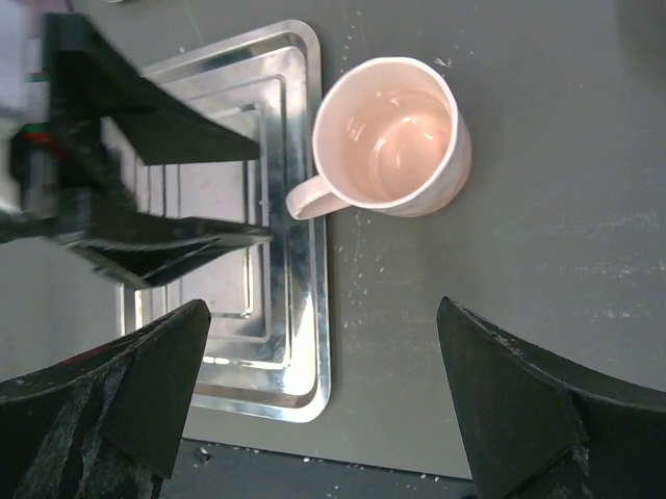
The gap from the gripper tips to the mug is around 20 cm.
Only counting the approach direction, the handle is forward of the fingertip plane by 12 cm.
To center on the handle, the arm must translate left.
